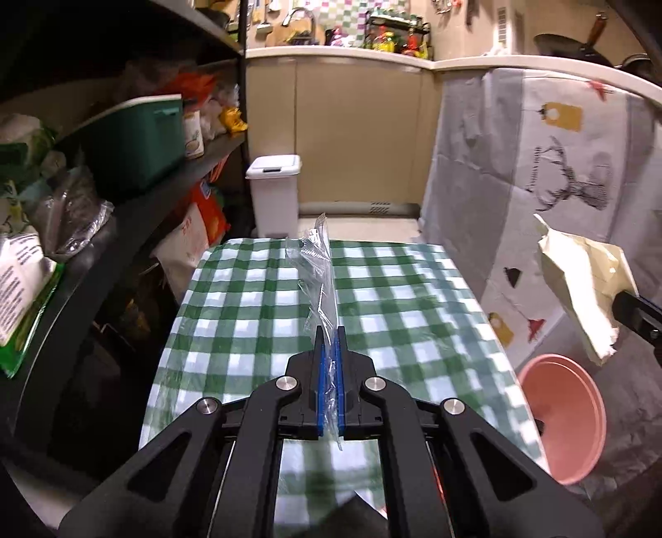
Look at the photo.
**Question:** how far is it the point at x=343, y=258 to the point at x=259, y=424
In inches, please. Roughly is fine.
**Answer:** 16

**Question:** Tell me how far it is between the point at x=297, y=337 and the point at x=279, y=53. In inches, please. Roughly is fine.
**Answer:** 41

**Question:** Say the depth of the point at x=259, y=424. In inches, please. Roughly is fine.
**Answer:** 2

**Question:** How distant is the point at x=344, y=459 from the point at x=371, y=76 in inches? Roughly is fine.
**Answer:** 47

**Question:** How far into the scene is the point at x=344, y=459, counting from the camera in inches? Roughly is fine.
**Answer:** 8

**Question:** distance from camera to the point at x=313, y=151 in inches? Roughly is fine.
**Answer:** 41

